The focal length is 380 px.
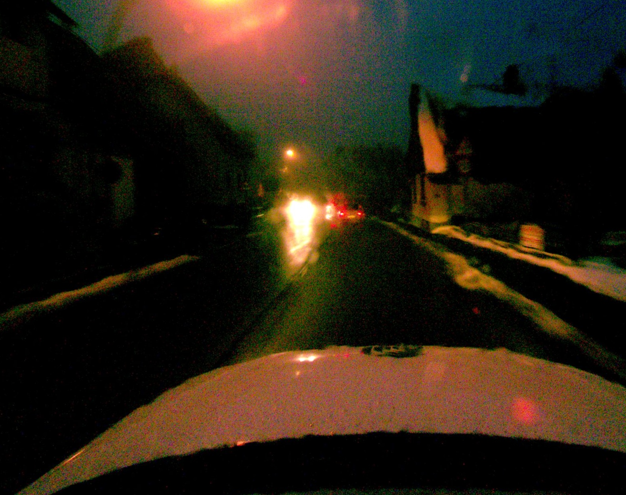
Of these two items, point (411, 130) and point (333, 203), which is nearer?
point (411, 130)

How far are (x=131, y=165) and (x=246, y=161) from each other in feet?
30.1

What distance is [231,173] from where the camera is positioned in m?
24.0

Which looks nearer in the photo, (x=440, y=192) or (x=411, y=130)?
(x=440, y=192)

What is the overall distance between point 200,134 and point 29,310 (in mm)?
18791

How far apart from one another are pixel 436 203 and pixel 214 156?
14.0m

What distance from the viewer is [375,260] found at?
9988 millimetres

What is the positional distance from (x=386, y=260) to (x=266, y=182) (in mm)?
16128

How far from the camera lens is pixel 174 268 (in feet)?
35.2

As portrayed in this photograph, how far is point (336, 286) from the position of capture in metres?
7.27

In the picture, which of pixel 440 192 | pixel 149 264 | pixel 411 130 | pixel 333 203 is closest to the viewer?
pixel 149 264

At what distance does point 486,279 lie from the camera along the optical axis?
21.0 ft

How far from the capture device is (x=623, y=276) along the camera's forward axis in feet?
18.8

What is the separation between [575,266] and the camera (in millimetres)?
6333

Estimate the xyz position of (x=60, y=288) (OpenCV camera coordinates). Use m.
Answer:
(-4.76, 0.71, 8.68)

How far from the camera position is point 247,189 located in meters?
24.2

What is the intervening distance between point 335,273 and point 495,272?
3.30m

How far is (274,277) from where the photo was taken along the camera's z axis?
8269 millimetres

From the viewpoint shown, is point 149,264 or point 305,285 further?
point 149,264

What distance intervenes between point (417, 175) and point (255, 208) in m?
10.3

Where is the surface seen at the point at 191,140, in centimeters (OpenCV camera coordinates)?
(-701, -633, 2402)

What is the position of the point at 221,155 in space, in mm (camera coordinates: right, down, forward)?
(-5474, -5656, 24747)

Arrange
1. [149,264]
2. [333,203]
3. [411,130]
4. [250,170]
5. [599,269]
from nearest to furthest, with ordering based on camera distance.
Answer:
1. [599,269]
2. [149,264]
3. [411,130]
4. [250,170]
5. [333,203]
